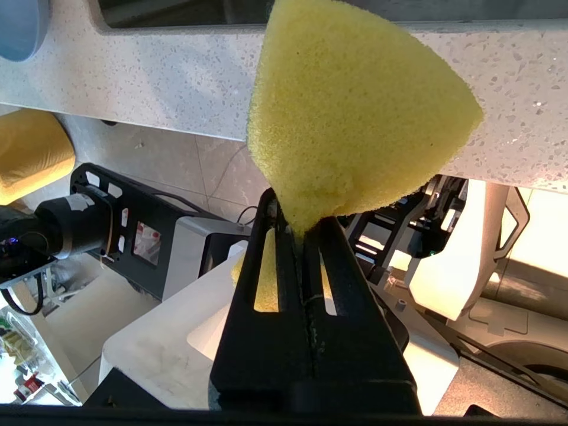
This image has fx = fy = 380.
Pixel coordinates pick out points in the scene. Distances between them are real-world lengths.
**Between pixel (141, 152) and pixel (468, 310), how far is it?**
59.6 inches

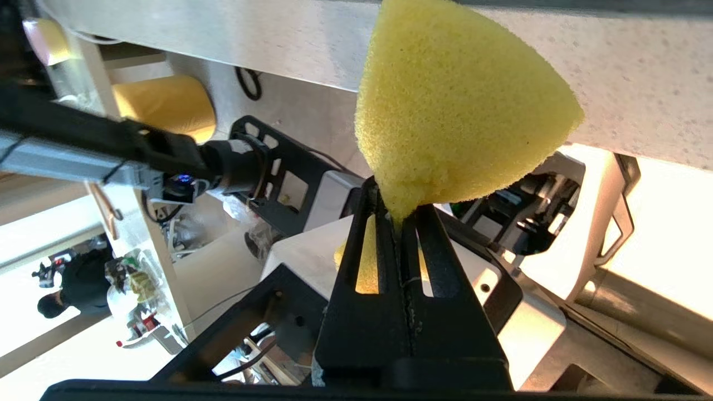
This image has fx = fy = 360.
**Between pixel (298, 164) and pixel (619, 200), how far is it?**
30.6 inches

